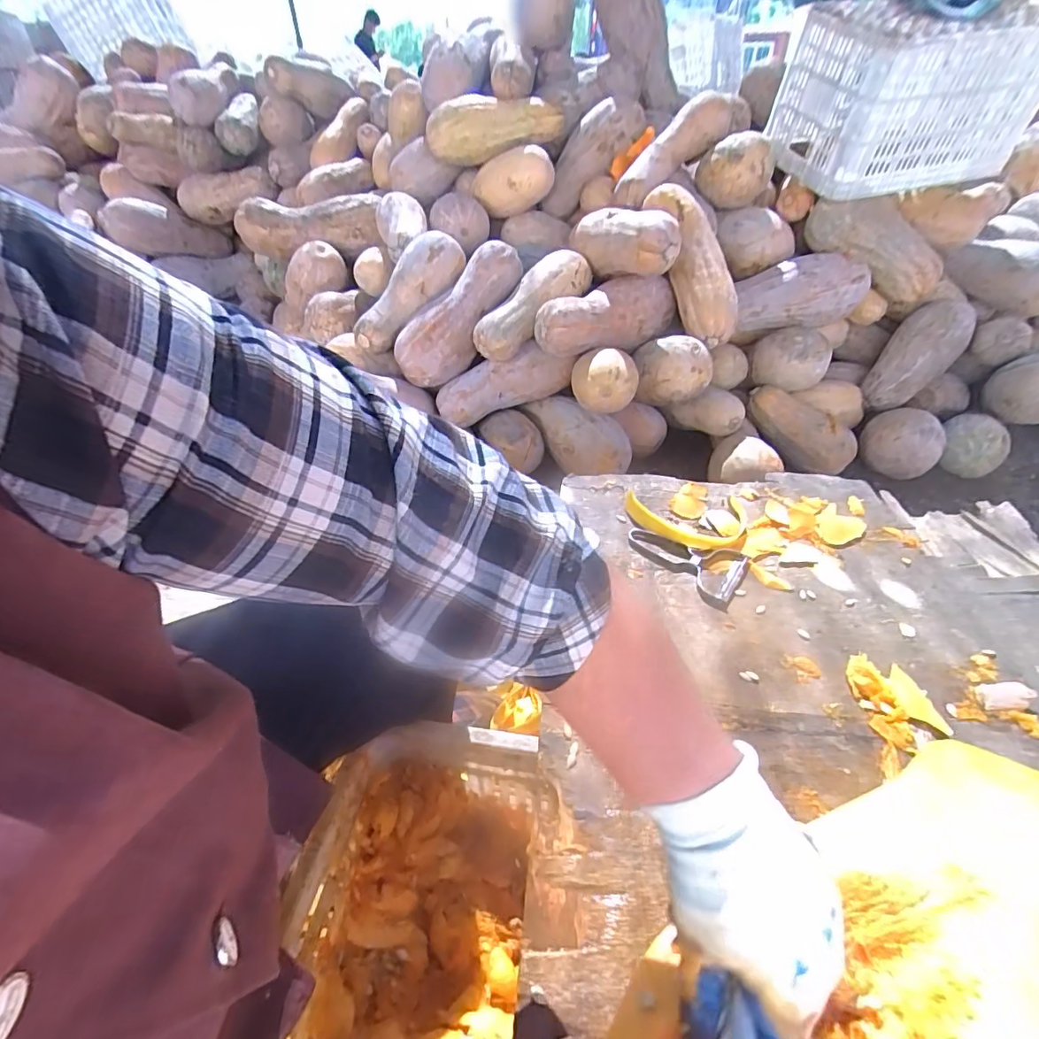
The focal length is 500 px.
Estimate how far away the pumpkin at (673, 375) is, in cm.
120.0
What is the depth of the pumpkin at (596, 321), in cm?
120.2
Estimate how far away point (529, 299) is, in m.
1.141
